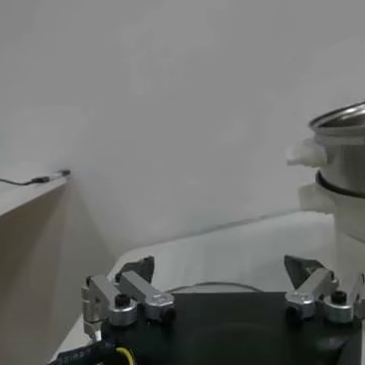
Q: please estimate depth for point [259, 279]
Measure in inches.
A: Depth: 19.6 in.
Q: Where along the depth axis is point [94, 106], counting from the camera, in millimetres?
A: 725 mm or so.
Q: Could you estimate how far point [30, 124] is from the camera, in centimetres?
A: Roughly 75.3 cm from the viewpoint.
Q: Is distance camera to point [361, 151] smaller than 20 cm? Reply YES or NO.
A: NO
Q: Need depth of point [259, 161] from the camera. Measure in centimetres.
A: Depth: 70.7 cm.
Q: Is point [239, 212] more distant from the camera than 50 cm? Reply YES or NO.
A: YES
